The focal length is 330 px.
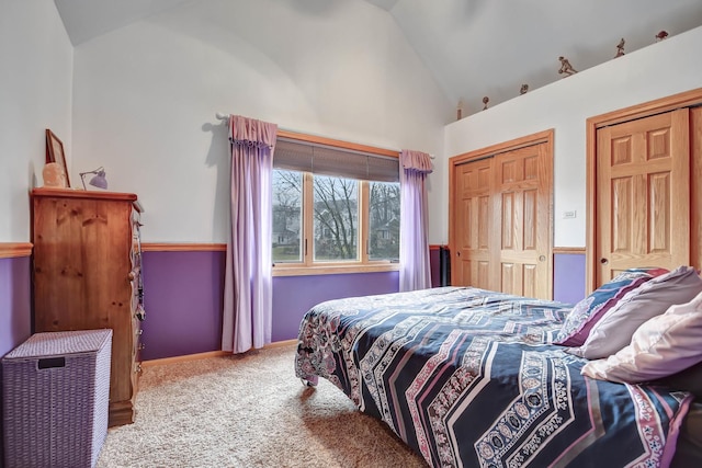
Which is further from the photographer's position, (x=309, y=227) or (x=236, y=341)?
(x=309, y=227)

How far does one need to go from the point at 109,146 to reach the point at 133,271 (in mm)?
1288

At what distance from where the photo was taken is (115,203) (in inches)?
72.9

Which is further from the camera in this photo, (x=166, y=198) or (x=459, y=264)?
(x=459, y=264)

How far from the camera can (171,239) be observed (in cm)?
279

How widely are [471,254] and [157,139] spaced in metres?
3.51

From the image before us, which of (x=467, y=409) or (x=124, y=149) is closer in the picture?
(x=467, y=409)

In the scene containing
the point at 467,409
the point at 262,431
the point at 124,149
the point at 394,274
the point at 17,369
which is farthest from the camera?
the point at 394,274

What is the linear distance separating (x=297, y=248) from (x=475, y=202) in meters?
2.22

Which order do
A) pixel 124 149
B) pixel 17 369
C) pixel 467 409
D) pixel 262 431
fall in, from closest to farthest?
pixel 467 409, pixel 17 369, pixel 262 431, pixel 124 149

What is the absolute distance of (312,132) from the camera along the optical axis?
3.39 meters

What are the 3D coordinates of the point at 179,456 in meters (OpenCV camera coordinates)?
(-0.81, 1.05, 1.56)

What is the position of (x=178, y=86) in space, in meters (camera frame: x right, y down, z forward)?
(-1.47, -1.26, 2.82)

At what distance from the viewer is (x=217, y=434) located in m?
1.73

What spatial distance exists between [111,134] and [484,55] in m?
3.77

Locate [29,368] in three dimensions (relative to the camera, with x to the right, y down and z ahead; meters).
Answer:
(-1.37, 0.58, 1.41)

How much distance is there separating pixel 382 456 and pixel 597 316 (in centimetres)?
112

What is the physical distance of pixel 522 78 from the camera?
3.63 metres

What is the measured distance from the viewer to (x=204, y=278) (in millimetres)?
2906

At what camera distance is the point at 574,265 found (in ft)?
10.00

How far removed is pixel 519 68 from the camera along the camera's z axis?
3600 millimetres

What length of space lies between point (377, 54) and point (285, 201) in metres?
2.04

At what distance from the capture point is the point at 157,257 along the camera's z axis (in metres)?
2.73
